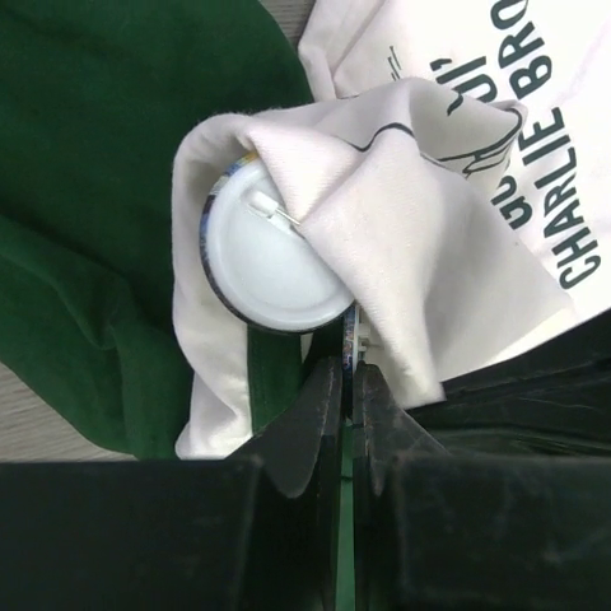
Prompt: What gripper opening do I need for the brooch at (266, 261)? Give it in metres.
Response: 0.022 meters.

Prompt: I'd like the real length of the brooch at (266, 261), please.
(1) 0.077 meters
(2) 0.037 meters
Response: 2

Prompt: Can you tell how far the brooch at (266, 261) is from the camera?
(1) 0.176 meters
(2) 0.366 meters
(3) 0.254 meters
(4) 0.122 meters
Response: 4

